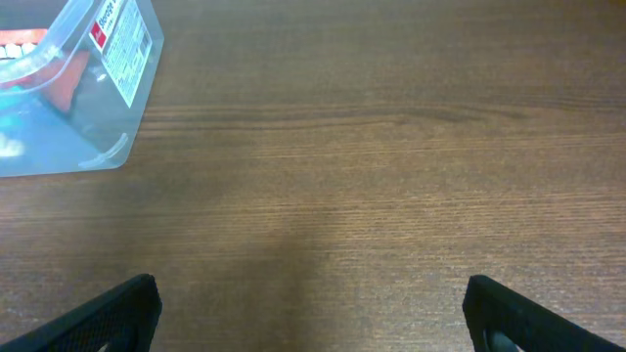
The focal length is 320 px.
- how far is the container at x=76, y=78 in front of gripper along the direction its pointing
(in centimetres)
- Looks like 12 cm.
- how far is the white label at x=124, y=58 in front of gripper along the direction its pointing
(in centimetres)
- Looks like 18 cm.
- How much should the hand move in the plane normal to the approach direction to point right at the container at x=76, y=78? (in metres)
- The gripper should go 0.14 m left and 0.05 m up.
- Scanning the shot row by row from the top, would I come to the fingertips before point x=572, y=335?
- Yes.
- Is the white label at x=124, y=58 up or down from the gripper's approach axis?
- Move up.
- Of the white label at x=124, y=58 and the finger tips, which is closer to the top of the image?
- The white label at x=124, y=58 is nearer the top of the image than the finger tips.
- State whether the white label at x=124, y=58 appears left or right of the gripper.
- Left, I think.
